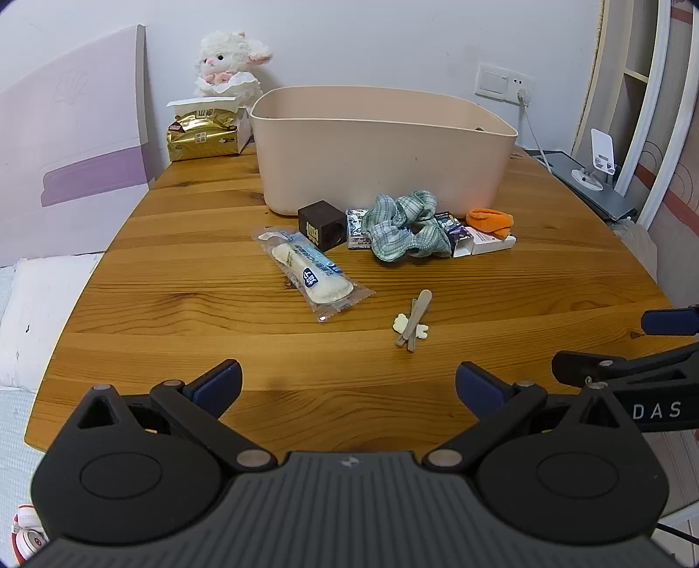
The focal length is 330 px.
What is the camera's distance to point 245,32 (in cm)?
51.8

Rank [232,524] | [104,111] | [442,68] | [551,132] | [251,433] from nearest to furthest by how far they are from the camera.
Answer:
[232,524] < [251,433] < [104,111] < [442,68] < [551,132]

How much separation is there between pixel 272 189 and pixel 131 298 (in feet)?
0.59

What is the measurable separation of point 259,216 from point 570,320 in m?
0.35

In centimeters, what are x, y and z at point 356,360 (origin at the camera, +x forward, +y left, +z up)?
(22.9, -0.4, -5.5)

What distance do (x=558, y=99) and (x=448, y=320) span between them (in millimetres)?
857

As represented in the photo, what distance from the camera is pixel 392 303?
0.27 m

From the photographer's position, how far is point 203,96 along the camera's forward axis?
1.644 feet

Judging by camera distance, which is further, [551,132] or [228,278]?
[551,132]

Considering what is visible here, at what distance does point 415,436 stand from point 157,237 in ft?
1.10

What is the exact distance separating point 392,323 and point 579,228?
35.9 centimetres

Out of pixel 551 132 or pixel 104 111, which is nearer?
pixel 104 111

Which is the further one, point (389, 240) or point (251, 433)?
point (389, 240)

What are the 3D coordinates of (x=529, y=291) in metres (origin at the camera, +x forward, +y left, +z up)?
(0.290, -0.178, -0.008)

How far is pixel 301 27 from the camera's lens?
1.745 feet

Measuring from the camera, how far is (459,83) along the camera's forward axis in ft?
2.14

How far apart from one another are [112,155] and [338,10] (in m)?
0.59

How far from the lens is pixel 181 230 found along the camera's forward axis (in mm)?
339

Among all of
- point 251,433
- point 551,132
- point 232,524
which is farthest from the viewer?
point 551,132

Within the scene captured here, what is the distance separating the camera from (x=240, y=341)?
23.6cm

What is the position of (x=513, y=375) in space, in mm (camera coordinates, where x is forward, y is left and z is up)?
(222, -125, -71)

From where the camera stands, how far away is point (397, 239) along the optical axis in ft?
0.92

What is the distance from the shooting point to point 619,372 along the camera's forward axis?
0.10 metres
